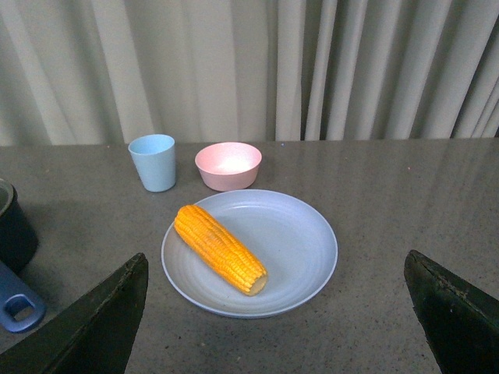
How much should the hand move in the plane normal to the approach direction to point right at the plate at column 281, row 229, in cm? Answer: Right: 3.8 cm and down: 20.8 cm.
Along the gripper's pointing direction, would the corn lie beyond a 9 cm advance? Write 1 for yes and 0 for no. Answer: 1
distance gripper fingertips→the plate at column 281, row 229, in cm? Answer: 36.0 cm.
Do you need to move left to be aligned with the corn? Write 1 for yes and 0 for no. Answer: 1
